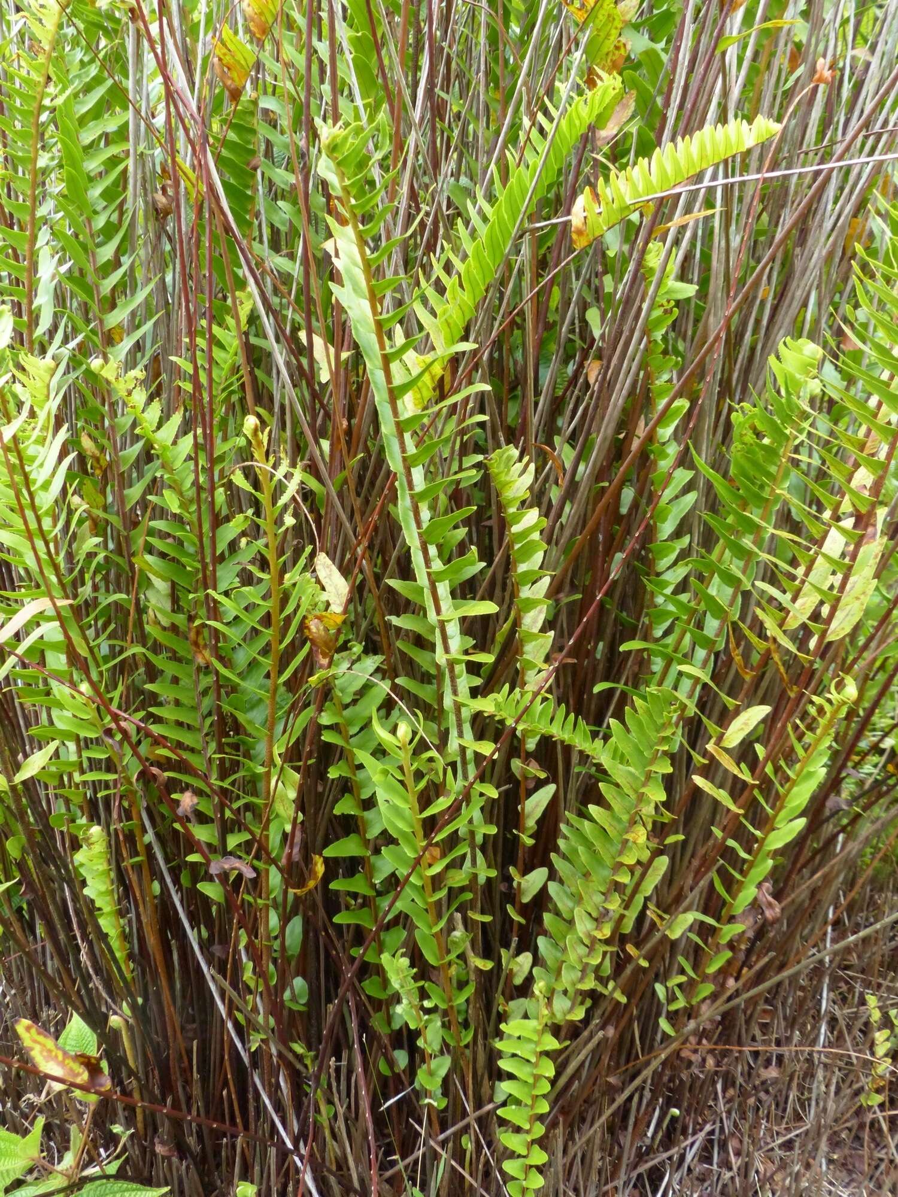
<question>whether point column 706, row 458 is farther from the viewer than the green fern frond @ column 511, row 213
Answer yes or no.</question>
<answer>yes</answer>
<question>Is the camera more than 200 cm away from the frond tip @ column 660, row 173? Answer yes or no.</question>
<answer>no</answer>
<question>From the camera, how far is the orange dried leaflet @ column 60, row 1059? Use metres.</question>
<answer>Approximately 0.975 m.</answer>
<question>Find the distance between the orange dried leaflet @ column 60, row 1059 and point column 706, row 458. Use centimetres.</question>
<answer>Best guess: 67.2 cm.</answer>
